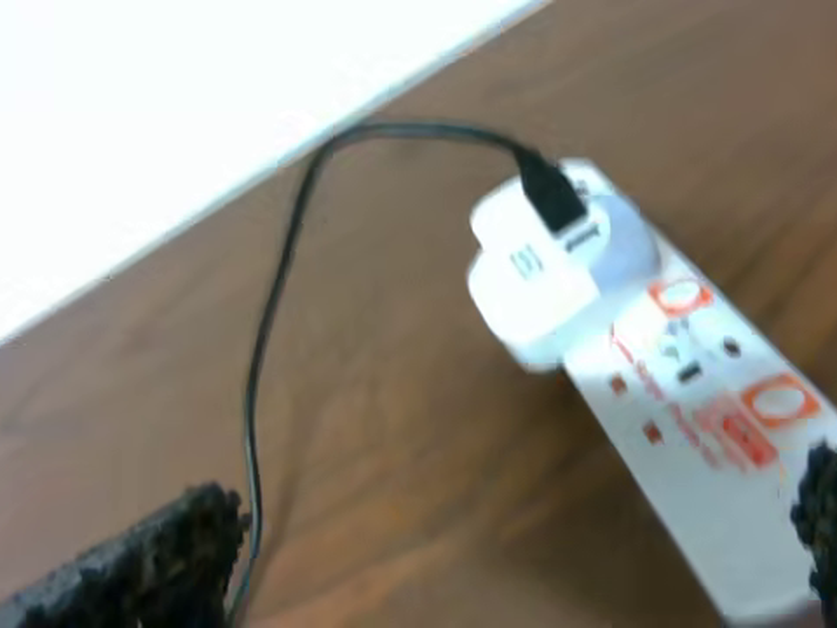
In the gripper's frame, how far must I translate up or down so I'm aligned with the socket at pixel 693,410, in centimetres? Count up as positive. -3.9
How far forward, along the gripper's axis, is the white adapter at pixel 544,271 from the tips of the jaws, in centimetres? 12.1
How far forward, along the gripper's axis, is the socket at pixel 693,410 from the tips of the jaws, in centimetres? 8.9
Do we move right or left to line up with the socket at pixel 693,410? right
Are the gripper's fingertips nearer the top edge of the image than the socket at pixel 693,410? no
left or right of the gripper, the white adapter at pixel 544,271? right
